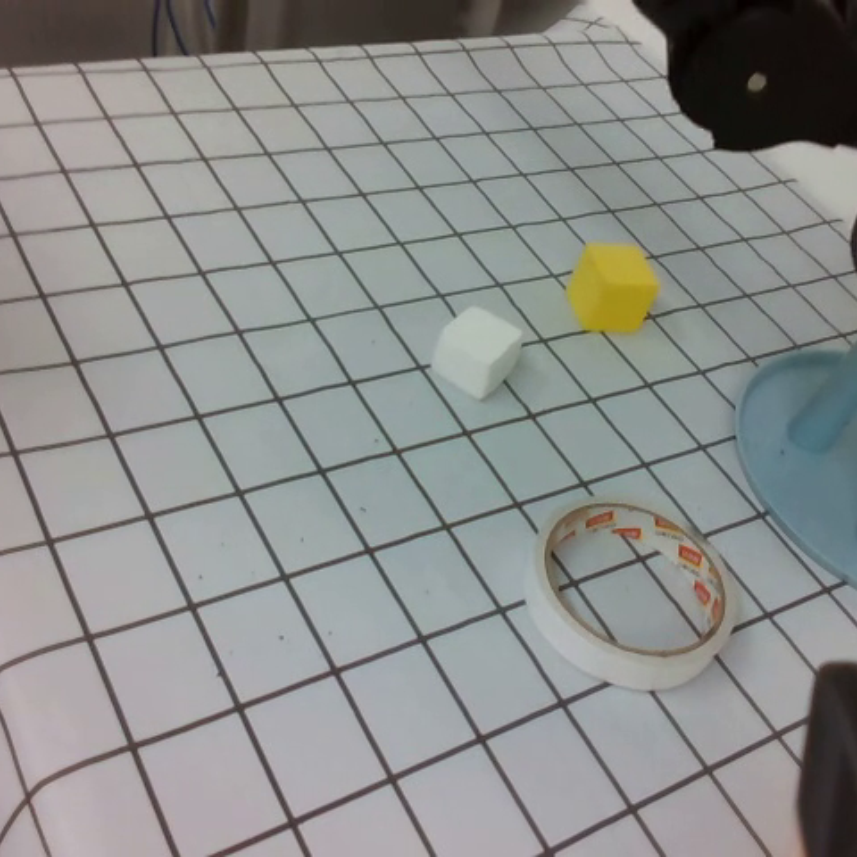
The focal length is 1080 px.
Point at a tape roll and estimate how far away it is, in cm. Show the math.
Position in the image: (632, 668)
Endpoints: (535, 554), (725, 640)
Apparent size = sqrt((725 - 535)^2 + (640 - 554)^2) = 209 px
True size: about 8.5 cm
Depth = focal length * true size / apparent size = 1080 * 8.5 / 209 = 43.9 cm
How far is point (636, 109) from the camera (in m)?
0.78
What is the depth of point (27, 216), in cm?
54.8
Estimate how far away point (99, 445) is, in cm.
46.1
